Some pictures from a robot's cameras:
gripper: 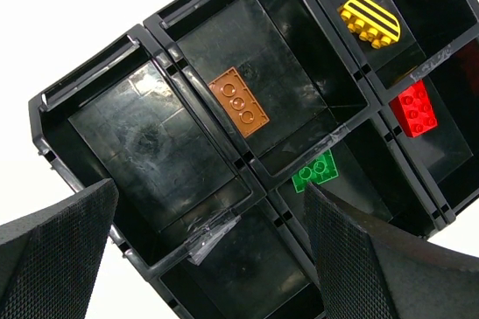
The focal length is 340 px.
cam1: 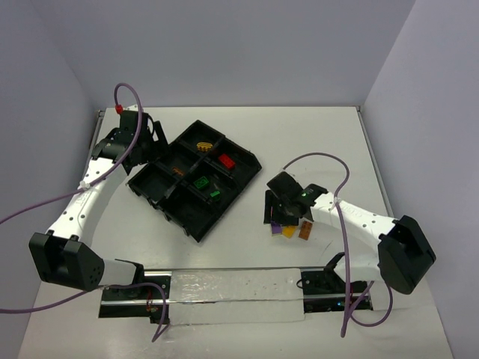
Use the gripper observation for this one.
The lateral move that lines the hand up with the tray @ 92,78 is 10.5 centimetres left.
